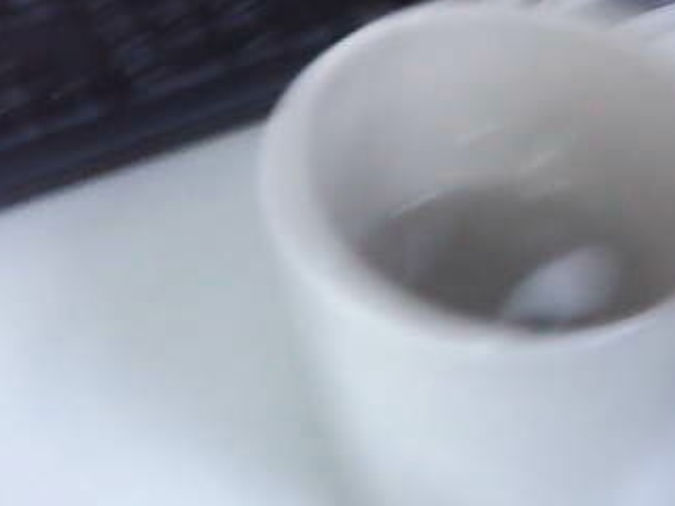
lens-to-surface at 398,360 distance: 14.7 centimetres
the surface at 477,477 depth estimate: 17.6 centimetres
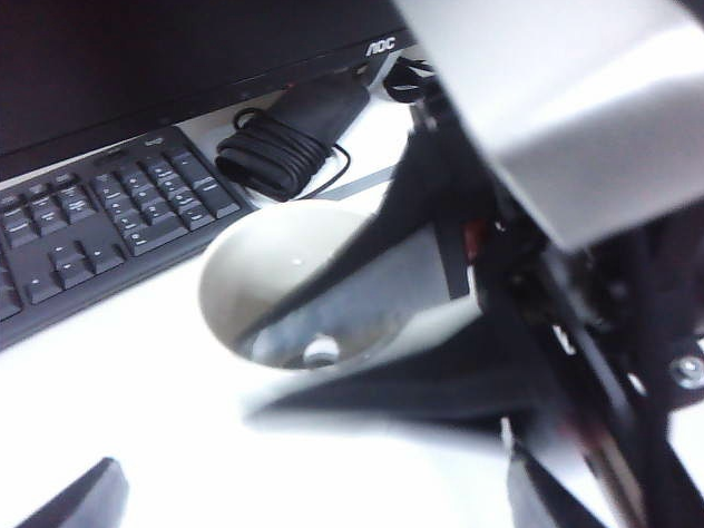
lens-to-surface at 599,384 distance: 10.9 centimetres
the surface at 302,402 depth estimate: 13.4 centimetres
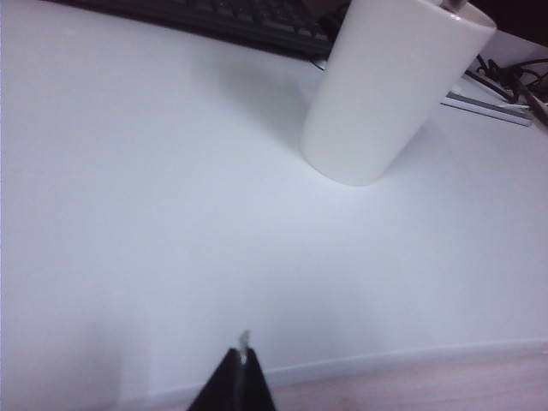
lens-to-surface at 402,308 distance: 21.5 centimetres
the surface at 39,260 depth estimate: 16.3 centimetres
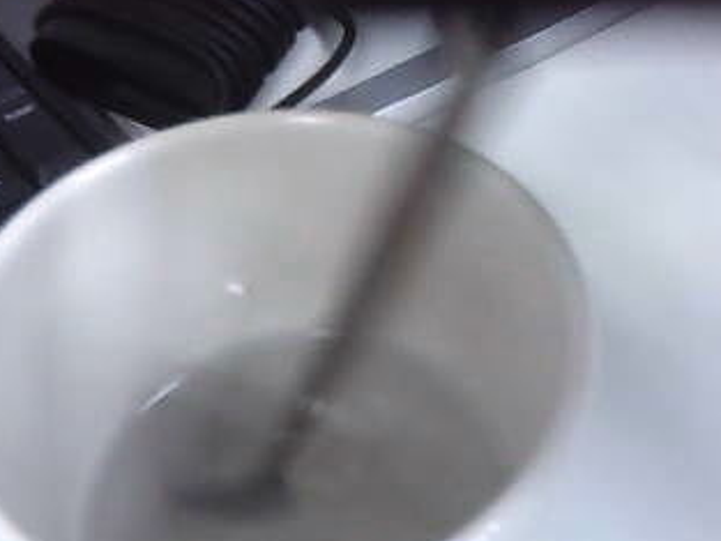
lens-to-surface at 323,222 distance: 16.7 centimetres
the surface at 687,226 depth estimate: 31.1 centimetres
